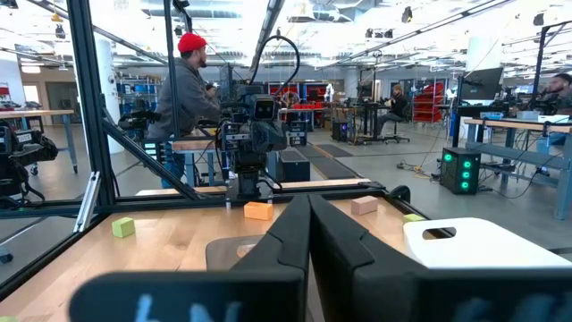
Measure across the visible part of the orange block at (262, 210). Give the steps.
Actual span ~ 7.1 cm
Endpoints: (244, 209), (273, 212)
Span in pixels = sqrt((273 - 244)**2 + (212 - 209)**2) = 29 px
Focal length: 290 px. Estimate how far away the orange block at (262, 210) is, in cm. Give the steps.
Depth = focal length * actual span / span in pixels = 290 * 7.1 / 29 = 71.0 cm
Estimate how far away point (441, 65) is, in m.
5.33
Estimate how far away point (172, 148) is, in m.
2.06
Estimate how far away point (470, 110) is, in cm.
343.5
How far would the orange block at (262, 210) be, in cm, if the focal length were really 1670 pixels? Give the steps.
Depth = focal length * actual span / span in pixels = 1670 * 7.1 / 29 = 408.9 cm
